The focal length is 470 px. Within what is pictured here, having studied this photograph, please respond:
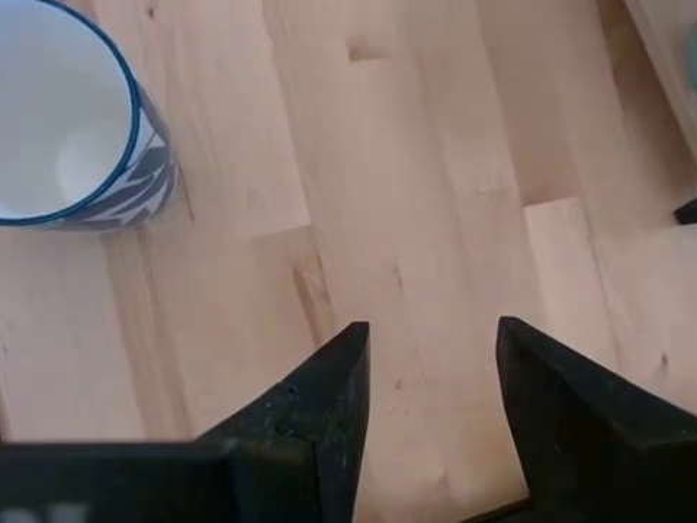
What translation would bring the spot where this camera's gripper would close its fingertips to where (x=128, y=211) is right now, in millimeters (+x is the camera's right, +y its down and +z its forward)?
(-118, -41, 111)

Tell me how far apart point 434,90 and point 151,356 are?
24.2 centimetres

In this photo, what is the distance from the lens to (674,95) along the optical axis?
0.286 metres

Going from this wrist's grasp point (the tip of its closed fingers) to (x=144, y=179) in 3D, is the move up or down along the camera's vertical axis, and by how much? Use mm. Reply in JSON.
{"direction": "up", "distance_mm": 54}

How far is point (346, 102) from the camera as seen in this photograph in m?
0.303

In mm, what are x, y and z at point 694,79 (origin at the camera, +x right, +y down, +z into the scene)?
(219, -115, 277)

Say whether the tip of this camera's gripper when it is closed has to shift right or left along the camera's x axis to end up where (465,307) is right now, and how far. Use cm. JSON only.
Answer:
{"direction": "right", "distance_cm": 5.7}

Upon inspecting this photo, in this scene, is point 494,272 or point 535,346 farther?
point 494,272

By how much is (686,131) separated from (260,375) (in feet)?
1.031

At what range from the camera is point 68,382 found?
27.8cm

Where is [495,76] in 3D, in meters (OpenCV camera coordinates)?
(0.101, -0.127, 0.315)

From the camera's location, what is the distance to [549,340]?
0.288 ft

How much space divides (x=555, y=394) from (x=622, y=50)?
0.352 metres

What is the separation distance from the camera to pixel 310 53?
30.1 cm

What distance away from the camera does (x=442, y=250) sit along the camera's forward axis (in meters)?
0.306

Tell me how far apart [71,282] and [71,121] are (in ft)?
0.300

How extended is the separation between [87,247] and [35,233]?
0.028 metres

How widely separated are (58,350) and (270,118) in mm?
181

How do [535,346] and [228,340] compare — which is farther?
[228,340]

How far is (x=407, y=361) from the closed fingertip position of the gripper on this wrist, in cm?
19.8

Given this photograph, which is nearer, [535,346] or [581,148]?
[535,346]

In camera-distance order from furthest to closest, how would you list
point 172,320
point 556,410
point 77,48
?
point 172,320, point 77,48, point 556,410

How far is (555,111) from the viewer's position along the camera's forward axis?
0.319 metres

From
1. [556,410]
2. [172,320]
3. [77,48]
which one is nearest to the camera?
[556,410]

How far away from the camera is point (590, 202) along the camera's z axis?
31.9 cm

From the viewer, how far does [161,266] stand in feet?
0.939

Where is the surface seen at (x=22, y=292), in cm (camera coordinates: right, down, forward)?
(-18.0, 1.7, 27.8)
